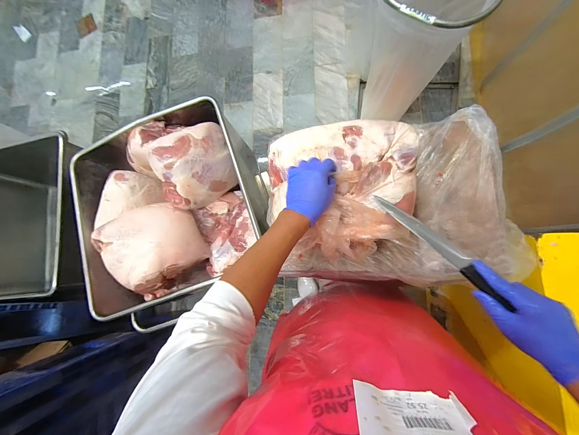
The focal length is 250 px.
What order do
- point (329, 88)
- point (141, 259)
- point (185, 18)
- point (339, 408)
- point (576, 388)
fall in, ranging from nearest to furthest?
1. point (339, 408)
2. point (576, 388)
3. point (141, 259)
4. point (329, 88)
5. point (185, 18)

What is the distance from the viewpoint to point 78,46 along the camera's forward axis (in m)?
1.709

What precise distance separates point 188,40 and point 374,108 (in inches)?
53.45

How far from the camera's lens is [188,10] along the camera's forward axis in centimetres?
165.6

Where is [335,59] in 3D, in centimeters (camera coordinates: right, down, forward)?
(27.7, -94.4, 150.6)

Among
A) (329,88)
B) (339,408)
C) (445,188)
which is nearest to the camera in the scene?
(339,408)

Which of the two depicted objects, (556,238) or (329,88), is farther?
(329,88)

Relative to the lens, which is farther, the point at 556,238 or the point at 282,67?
the point at 282,67

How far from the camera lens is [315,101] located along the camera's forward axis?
1.519m

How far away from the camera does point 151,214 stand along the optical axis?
33.38 inches

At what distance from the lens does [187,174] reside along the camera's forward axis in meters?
0.818

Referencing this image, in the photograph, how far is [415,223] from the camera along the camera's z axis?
0.492 m

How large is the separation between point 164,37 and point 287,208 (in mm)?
1886

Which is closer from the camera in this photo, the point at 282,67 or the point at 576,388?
the point at 576,388

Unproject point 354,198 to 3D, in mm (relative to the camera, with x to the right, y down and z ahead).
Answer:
(136, -40, 524)

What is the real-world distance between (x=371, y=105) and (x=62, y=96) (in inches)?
78.09

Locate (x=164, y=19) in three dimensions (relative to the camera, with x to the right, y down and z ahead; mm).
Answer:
(-831, -1323, 1679)

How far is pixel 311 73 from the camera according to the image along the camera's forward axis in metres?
1.538

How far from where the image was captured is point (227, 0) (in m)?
1.626

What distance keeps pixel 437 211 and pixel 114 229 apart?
0.970 meters

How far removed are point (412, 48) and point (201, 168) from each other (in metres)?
0.775

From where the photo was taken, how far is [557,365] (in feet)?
1.131

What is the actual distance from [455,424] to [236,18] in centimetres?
207.2
